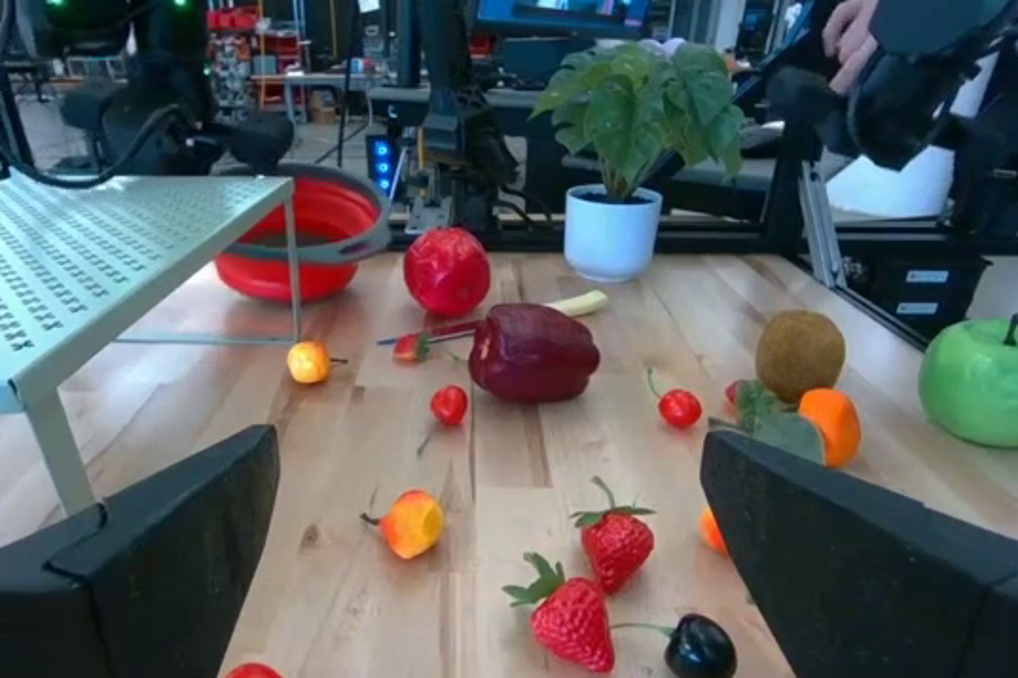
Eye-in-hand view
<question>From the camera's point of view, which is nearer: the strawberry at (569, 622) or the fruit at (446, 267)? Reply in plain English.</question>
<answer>In this photo, of the strawberry at (569, 622) and the fruit at (446, 267), the one closer to the camera is the strawberry.</answer>
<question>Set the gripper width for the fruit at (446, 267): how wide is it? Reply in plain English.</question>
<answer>To grasp the fruit at (446, 267), the gripper must open about 7.6cm.</answer>
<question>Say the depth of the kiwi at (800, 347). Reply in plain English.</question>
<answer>In this image, the depth of the kiwi at (800, 347) is roughly 42.0cm.</answer>
